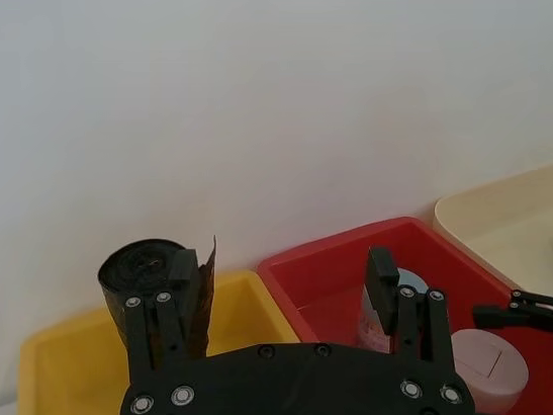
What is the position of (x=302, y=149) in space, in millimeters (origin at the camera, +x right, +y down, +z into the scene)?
(22, -49, 336)

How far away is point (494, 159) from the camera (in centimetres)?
47.1

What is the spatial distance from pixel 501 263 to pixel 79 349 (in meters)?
0.47

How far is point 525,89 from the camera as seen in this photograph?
1.440ft

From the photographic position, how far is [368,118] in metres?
0.36

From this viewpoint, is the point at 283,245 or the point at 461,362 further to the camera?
the point at 283,245

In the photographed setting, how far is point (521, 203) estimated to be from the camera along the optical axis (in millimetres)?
517

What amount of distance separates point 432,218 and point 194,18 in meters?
0.35

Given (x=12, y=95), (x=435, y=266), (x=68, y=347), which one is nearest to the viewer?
(x=12, y=95)

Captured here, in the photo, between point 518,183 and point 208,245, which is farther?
point 518,183

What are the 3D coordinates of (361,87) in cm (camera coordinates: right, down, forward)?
(7.1, -10.0, 33.6)

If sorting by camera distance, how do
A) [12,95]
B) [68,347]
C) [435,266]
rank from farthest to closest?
1. [435,266]
2. [68,347]
3. [12,95]

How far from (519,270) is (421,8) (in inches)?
13.23

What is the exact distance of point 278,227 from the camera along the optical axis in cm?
36.3

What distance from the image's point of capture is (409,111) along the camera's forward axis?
0.38 m

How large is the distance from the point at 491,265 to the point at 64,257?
1.179 ft

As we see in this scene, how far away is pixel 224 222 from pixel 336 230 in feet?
0.41

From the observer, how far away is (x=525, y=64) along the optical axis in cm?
42.1

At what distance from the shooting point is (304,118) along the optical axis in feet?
1.06

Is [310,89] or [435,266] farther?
[435,266]

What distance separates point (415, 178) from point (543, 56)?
0.19 m

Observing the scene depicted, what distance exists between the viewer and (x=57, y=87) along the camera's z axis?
24.1 cm

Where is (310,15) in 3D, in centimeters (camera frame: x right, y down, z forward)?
(2.4, -13.6, 28.6)
